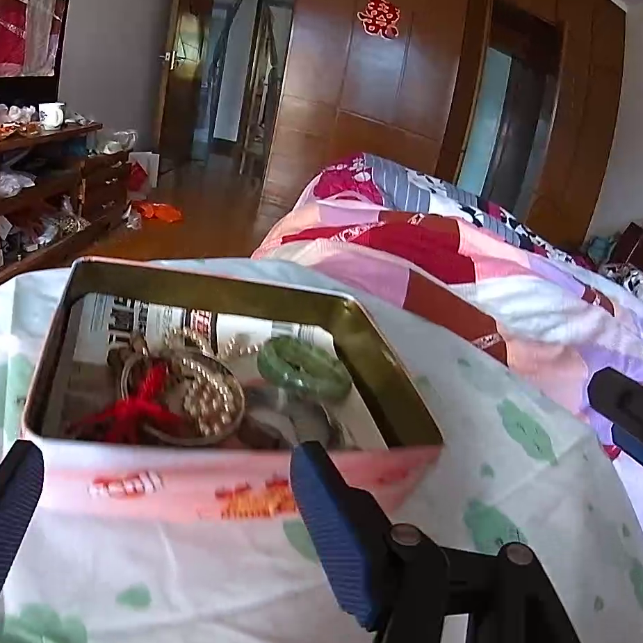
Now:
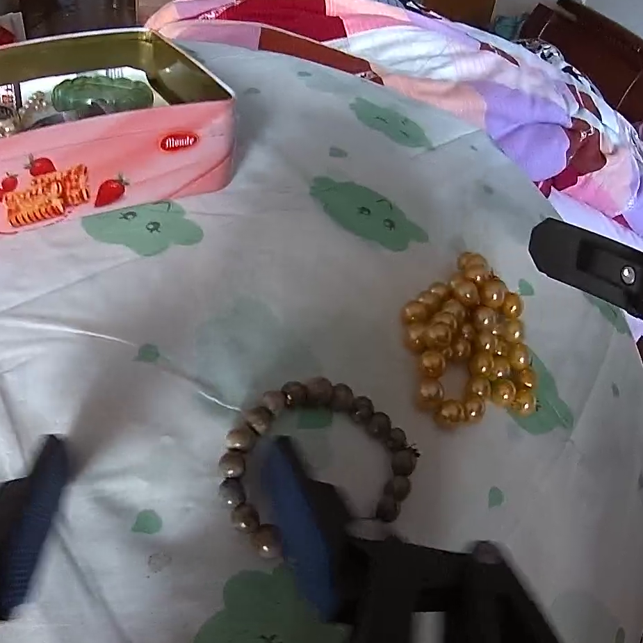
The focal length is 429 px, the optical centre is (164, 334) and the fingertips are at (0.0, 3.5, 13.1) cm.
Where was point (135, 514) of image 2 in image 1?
out of view
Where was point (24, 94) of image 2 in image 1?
[221, 330]
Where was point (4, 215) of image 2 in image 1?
[219, 508]
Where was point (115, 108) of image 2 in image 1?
[319, 399]
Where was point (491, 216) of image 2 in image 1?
[590, 538]
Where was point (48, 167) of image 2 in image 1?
[282, 483]
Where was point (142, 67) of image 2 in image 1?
[331, 330]
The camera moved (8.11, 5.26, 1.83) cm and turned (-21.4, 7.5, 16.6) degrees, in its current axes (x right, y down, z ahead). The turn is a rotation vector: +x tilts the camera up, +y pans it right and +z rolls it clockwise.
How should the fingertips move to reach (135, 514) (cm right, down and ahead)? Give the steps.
Match in image 1: out of view, so can't triangulate
Estimated depth ≈ 11.3 cm
Right of the camera ≈ -0.8 cm
Down from the camera ≈ 5.0 cm
From the fingertips = (right, down, depth) − fingertips = (-0.8, 5.0, 11.3) − (0.0, 3.5, 13.1) = (-0.8, 1.5, -1.8) cm
Is that point where the fingertips would close? maybe
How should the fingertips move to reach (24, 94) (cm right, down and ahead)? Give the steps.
Match in image 1: (221, 330)
Lens distortion: too large to triangulate
Estimated depth ≈ 25.6 cm
Right of the camera ≈ -9.9 cm
Down from the camera ≈ -16.9 cm
From the fingertips = (right, down, depth) − fingertips = (-9.9, -16.9, 25.6) − (0.0, 3.5, 13.1) = (-9.9, -20.4, 12.5) cm
Is that point where the fingertips would close? no
